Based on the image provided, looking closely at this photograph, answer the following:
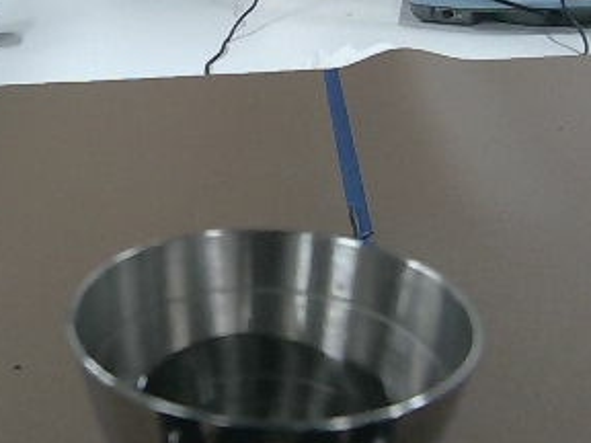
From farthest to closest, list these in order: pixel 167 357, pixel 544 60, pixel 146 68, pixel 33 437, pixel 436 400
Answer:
1. pixel 146 68
2. pixel 544 60
3. pixel 33 437
4. pixel 167 357
5. pixel 436 400

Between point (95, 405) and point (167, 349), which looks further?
point (167, 349)

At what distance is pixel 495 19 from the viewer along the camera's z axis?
103.3cm

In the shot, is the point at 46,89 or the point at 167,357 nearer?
the point at 167,357

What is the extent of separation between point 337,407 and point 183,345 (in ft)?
0.075

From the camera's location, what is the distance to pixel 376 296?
0.137 m

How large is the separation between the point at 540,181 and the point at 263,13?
67.9 centimetres

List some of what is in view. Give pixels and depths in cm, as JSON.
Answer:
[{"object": "jigger", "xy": [276, 388], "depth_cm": 13.9}]

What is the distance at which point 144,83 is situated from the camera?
2.128 feet

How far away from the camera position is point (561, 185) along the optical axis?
498 millimetres

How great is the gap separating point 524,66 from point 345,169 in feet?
0.615

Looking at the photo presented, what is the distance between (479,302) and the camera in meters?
0.412

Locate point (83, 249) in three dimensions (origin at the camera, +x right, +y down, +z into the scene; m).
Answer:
(-0.103, 0.014, 0.458)

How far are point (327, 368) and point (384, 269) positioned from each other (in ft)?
0.053

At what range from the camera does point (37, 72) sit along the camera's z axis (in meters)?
0.976

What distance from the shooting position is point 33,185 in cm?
51.9

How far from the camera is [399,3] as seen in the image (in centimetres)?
112.5

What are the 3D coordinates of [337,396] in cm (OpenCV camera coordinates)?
(0.6, 2.4, 13.8)
